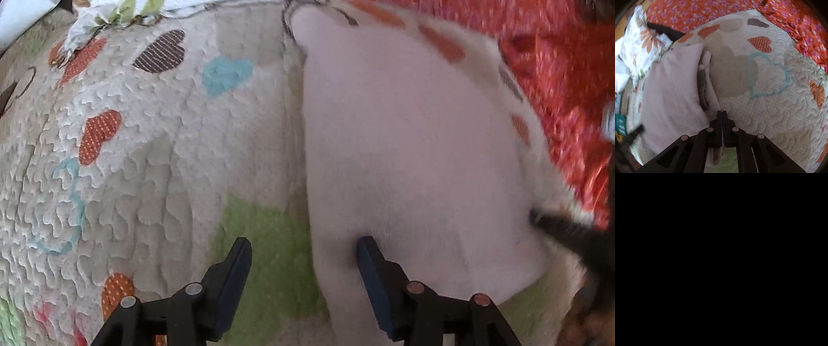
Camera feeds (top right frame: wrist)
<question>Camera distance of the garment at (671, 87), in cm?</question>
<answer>13.0 centimeters, roughly.</answer>
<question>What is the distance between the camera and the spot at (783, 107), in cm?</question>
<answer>Estimated at 9.7 centimeters.</answer>
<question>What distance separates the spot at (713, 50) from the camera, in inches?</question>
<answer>Around 7.0 inches.</answer>
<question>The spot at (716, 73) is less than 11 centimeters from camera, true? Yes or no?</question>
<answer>no</answer>
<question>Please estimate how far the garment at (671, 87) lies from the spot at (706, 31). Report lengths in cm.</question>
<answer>My estimate is 22.7 centimeters.</answer>
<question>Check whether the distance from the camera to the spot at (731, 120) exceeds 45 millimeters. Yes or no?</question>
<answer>yes</answer>
